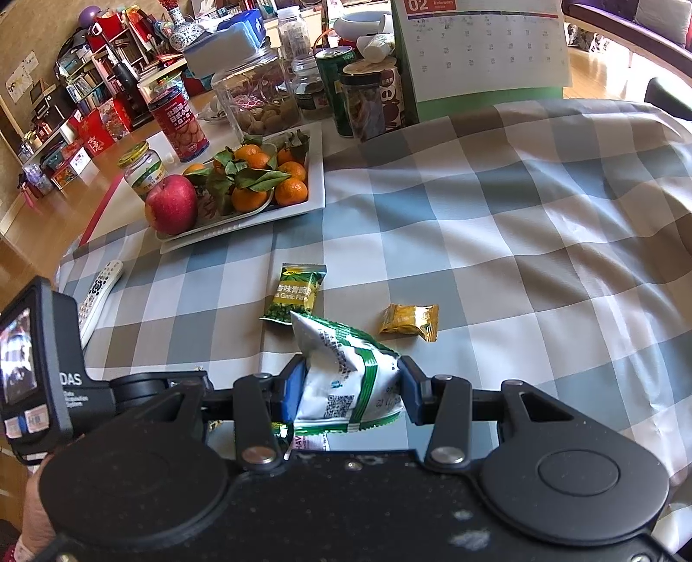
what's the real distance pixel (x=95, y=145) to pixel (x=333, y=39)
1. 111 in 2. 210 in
1
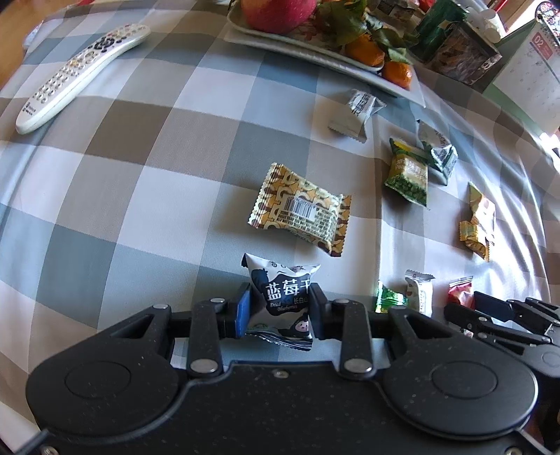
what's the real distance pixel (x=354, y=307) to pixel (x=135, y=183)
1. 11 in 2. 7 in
2
